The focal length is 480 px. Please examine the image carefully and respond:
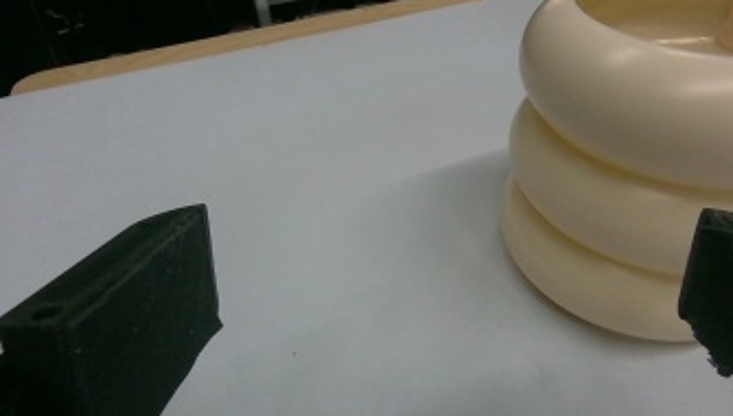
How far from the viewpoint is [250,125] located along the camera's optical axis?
0.971 feet

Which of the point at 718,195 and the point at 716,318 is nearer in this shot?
the point at 716,318

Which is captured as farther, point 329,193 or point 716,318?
point 329,193

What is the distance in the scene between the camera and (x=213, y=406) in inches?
6.37

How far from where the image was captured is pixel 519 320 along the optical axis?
173 mm

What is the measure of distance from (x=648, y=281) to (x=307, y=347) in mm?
117

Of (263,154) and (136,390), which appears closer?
(136,390)

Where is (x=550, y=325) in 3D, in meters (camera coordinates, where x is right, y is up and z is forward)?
(0.068, -0.043, 0.169)

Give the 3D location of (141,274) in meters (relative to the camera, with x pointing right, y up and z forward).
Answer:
(-0.032, -0.010, 0.070)

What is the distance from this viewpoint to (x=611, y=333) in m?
0.16

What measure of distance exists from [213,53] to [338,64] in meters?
0.15

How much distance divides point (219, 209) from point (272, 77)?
14.1 centimetres

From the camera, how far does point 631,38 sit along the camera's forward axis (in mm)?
119

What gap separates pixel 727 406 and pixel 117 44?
2.00 m

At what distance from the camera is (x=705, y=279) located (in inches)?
3.09

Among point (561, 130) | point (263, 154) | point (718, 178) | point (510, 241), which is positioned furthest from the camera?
point (263, 154)

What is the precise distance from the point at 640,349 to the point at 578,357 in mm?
22

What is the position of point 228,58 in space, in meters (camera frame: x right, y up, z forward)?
(-0.106, 0.117, 0.377)

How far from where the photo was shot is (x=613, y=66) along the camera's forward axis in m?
0.12

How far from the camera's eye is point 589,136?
12.6cm

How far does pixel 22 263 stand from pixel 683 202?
0.26 meters

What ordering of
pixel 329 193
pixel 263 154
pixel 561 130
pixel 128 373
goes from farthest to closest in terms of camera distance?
pixel 263 154 > pixel 329 193 > pixel 561 130 > pixel 128 373

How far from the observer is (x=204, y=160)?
272 millimetres
